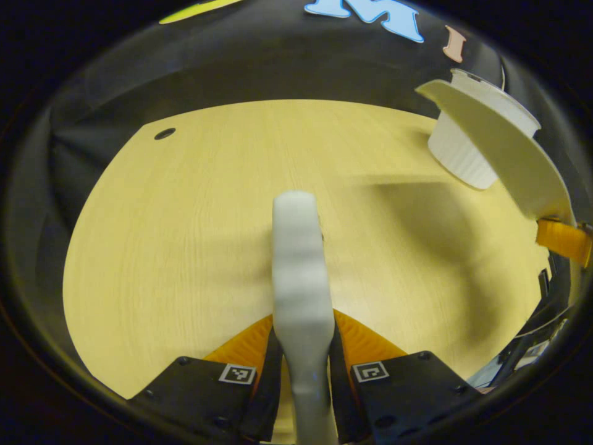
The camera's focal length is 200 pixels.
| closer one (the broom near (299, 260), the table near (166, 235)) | The broom. |
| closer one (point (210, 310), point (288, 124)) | Point (210, 310). |
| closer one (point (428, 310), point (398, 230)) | Point (428, 310). |
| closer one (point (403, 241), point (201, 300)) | Point (201, 300). |
